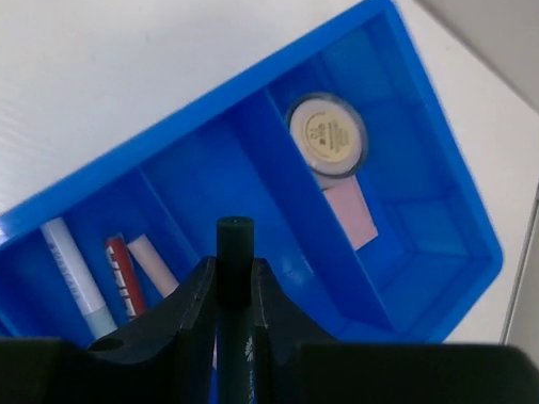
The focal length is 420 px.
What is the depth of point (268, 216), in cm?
29.9
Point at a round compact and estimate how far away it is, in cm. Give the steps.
Position in the image: (328, 130)
Edges: (309, 95), (351, 174)
Apparent size = √((351 - 309)² + (174 - 95)²) = 89 px
True size ≈ 6.3 cm
Depth = focal length × true size / apparent size = 420 × 6.3 / 89 = 29.7 cm
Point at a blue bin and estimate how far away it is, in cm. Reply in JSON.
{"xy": [223, 157], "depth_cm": 28.3}
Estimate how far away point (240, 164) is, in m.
0.289
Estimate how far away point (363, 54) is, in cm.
27.6
